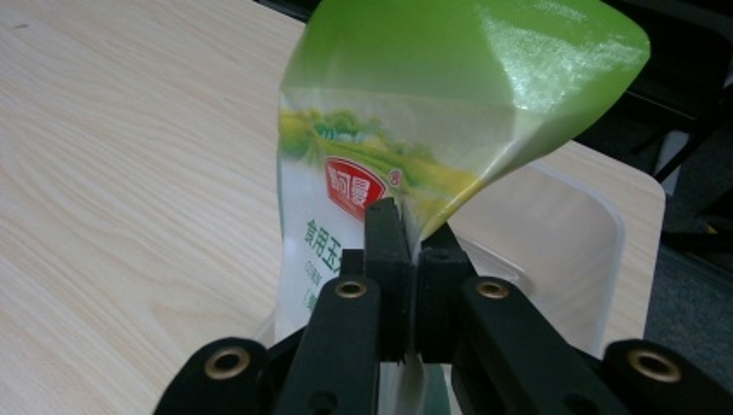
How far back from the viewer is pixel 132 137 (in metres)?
0.347

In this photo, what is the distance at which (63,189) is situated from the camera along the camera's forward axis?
307mm

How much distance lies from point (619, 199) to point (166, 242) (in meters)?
0.397

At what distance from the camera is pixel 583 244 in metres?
0.238

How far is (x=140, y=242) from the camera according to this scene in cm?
28.5

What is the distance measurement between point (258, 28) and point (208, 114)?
166 millimetres

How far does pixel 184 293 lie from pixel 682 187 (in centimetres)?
146.9

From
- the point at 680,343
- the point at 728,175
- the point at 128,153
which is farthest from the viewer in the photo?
the point at 728,175

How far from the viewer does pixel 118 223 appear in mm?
293

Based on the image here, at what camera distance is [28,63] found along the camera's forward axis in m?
0.395

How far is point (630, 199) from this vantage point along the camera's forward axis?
1.150 ft

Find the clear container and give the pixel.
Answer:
[578,234]

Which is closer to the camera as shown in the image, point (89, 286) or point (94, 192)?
point (89, 286)

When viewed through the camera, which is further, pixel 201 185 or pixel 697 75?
pixel 697 75

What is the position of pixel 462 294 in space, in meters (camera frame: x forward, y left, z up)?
(0.071, -0.018, -0.017)

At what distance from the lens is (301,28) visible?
477 mm

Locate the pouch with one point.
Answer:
[407, 113]

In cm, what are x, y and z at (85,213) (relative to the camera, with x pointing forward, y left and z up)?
(29.6, 22.2, -0.5)

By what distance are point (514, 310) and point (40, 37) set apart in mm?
570
